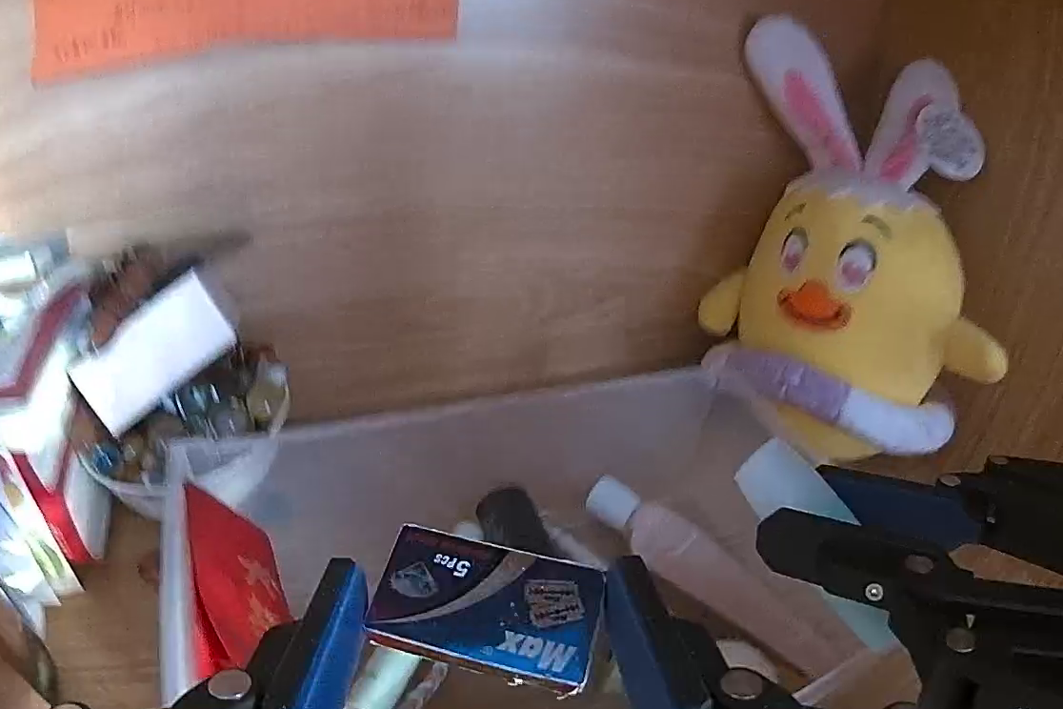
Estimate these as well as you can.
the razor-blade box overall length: 47mm.
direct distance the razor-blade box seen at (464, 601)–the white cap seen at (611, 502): 175mm.
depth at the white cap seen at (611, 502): 281mm.
